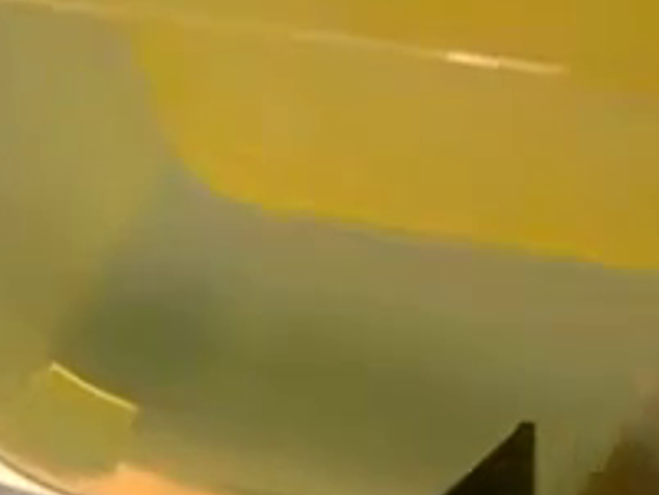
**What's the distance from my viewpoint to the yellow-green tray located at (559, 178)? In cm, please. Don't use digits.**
nineteen centimetres

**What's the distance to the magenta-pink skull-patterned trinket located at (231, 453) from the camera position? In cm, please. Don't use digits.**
not in frame

